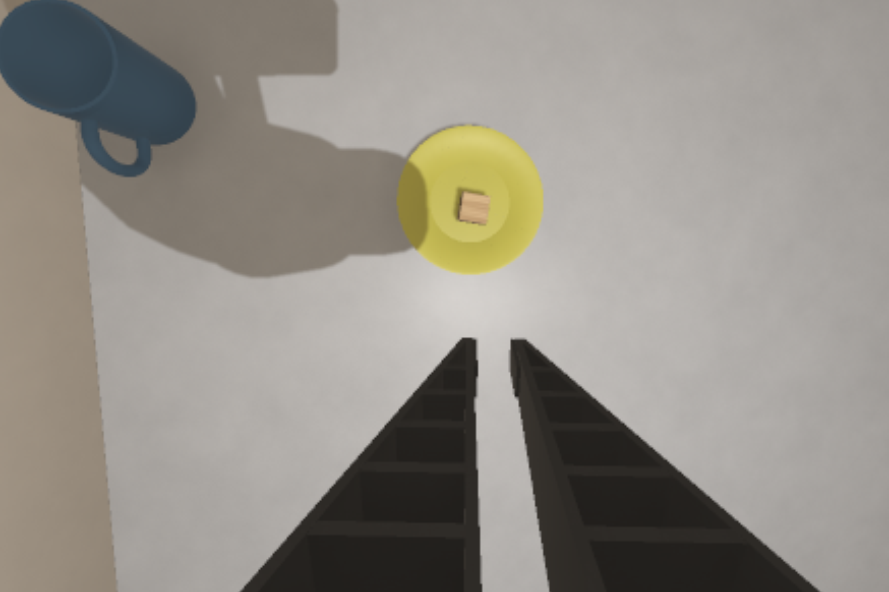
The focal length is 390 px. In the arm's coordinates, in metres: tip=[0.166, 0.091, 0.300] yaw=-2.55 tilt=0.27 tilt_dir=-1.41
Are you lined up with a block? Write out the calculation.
Block: pixel (472, 208)
Spot straight below the gripper: (445, 275)
Error right in the picture ≈ 0.024 m
Error up in the picture ≈ 0.067 m
Picture right, in the arm's axes = (cos(yaw), sin(yaw)) = (cos(-2.55), sin(-2.55)) = (-0.830, -0.558)
Picture up, in the arm's axes = (-sin(yaw), cos(yaw)) = (0.558, -0.830)
Move = error right · picture right + error up · picture up = 0.024 · (-0.830, -0.558) + 0.067 · (0.558, -0.830) = (0.017, -0.069) m
New position = tip + move = (0.166, 0.091) + (0.017, -0.069) = (0.183, 0.022) m
Length of the move = √(0.017² + (-0.069)²) = 0.071 m
Lined up (within 0.02 m)? 0.071 ≥ 0.02, so no
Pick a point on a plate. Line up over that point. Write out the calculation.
Plate: pixel (472, 171)
Spot straight below the gripper: (445, 275)
Error right in the picture ≈ 0.026 m
Error up in the picture ≈ 0.105 m
Picture right, in the arm's axes = (cos(yaw), sin(yaw)) = (cos(-2.55), sin(-2.55)) = (-0.830, -0.558)
Picture up, in the arm's axes = (-sin(yaw), cos(yaw)) = (0.558, -0.830)
Move = error right · picture right + error up · picture up = 0.026 · (-0.830, -0.558) + 0.105 · (0.558, -0.830) = (0.037, -0.102) m
New position = tip + move = (0.166, 0.091) + (0.037, -0.102) = (0.203, -0.011) m
Length of the move = √(0.037² + (-0.102)²) = 0.109 m
Already lined up (within 0.02 m)? 0.109 ≥ 0.02, so no
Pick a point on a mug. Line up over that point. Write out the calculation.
Mug: pixel (78, 70)
Spot straight below the gripper: (445, 275)
Error right in the picture ≈ -0.307 m
Error up in the picture ≈ 0.171 m
Picture right, in the arm's axes = (cos(yaw), sin(yaw)) = (cos(-2.55), sin(-2.55)) = (-0.830, -0.558)
Picture up, in the arm's axes = (-sin(yaw), cos(yaw)) = (0.558, -0.830)
Move = error right · picture right + error up · picture up = -0.307 · (-0.830, -0.558) + 0.171 · (0.558, -0.830) = (0.350, 0.029) m
New position = tip + move = (0.166, 0.091) + (0.350, 0.029) = (0.516, 0.120) m
Length of the move = √(0.350² + 0.029²) = 0.351 m
Already lined up (within 0.02 m)? 0.351 ≥ 0.02, so no
